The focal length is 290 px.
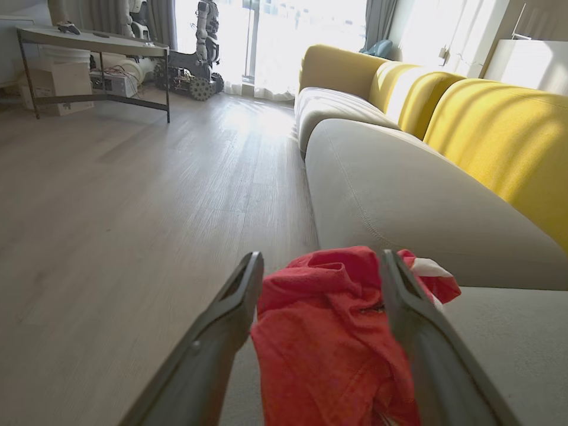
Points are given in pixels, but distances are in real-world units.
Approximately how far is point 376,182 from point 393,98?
4.760 feet

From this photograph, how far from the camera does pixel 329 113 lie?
5.286ft

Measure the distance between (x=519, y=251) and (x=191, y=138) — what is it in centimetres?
187.7

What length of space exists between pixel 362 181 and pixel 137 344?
2.227 feet

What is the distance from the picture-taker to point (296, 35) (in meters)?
3.334

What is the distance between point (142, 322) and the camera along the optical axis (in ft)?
2.504

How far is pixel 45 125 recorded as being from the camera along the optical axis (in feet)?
5.986

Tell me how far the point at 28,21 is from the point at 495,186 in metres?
2.763

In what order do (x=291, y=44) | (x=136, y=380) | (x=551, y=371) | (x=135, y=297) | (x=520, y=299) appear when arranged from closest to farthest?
(x=551, y=371) < (x=520, y=299) < (x=136, y=380) < (x=135, y=297) < (x=291, y=44)

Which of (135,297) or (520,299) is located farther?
(135,297)

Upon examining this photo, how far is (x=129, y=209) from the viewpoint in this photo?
1190 millimetres

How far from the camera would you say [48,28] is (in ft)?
6.375

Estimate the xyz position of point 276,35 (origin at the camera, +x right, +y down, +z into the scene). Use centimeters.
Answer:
(-8.7, -201.5, 334.9)

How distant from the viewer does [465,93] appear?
1236 mm

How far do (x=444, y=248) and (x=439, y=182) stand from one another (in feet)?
1.117

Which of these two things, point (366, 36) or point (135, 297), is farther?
point (366, 36)

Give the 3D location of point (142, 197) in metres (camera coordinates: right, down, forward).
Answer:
(-0.574, -0.064, 1.281)

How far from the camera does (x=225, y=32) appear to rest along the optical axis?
10.929 ft

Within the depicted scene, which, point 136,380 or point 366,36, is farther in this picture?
point 366,36

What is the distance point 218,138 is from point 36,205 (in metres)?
1.133

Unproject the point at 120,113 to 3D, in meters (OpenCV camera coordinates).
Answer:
(-1.150, -0.705, 2.220)

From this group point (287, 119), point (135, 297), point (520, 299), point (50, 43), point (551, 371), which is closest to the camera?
point (551, 371)

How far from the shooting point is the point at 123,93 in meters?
2.500
